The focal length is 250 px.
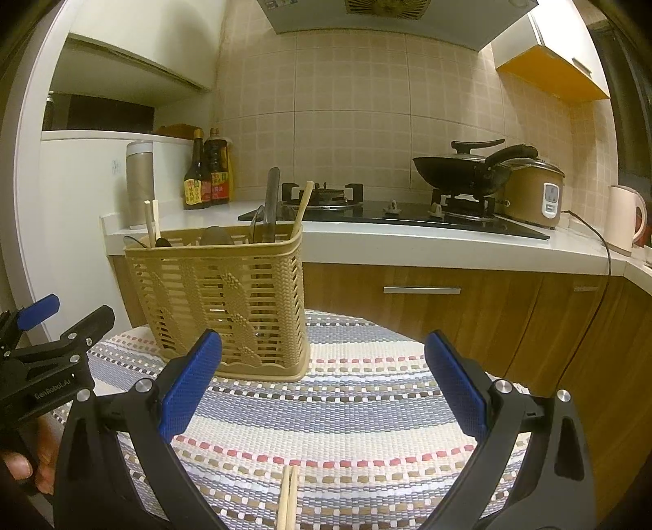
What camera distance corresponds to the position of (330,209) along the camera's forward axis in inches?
22.67

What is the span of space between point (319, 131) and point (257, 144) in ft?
0.810

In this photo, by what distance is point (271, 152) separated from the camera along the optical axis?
2.886 feet

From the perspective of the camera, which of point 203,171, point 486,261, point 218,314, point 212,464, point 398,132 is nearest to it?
point 212,464

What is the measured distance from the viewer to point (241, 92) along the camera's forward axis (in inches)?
31.45

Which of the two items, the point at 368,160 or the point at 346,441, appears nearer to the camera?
the point at 346,441

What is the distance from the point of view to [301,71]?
759 millimetres

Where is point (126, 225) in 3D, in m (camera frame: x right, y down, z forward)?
(-0.494, -0.099, 0.478)

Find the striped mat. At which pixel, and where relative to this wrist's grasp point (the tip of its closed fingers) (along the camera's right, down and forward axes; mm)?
(366, 412), offset (37, 94, 63)

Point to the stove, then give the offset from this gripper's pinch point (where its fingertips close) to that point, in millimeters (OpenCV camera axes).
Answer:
(390, 214), offset (133, -137, 354)

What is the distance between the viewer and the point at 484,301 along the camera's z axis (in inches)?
15.80

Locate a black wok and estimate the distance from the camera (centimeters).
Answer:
(462, 173), 52.5 centimeters

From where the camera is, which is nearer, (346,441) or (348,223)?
(346,441)

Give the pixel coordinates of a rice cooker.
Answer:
(534,191)

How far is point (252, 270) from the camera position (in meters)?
0.188

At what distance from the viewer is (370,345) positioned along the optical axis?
27.8 centimetres

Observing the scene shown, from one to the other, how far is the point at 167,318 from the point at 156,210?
0.427ft

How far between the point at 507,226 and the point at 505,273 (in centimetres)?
19.2

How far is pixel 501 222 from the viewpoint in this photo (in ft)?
1.806

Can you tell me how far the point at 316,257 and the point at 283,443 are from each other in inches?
10.73

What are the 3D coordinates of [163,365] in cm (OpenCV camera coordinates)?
(-19.1, 12.0, 23.6)
